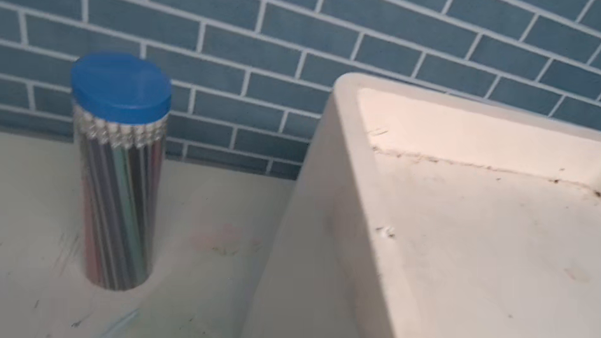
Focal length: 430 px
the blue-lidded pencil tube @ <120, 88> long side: 20.7 cm
